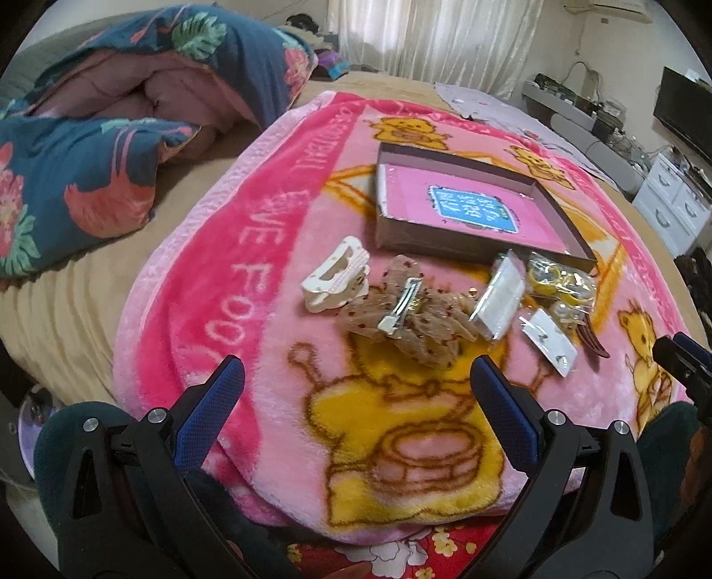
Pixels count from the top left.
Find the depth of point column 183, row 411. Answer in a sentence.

Relative to the camera, point column 183, row 411 sits at a depth of 67 millimeters.

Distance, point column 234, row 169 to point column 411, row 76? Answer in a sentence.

The Euclidean distance from point column 234, row 169 to point column 411, row 76 measures 2647 millimeters.

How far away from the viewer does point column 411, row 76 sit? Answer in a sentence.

Point column 411, row 76 lies at roughly 2093 millimeters from the camera.

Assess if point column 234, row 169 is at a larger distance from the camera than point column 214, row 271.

yep

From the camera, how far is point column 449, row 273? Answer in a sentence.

In camera coordinates, point column 449, row 273 has a depth of 265 millimeters.

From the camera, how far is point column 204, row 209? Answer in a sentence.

Looking through the camera, point column 204, row 209 is about 299 millimeters away.

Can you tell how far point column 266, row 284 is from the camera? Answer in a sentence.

The image puts point column 266, row 284 at a depth of 240 millimeters.

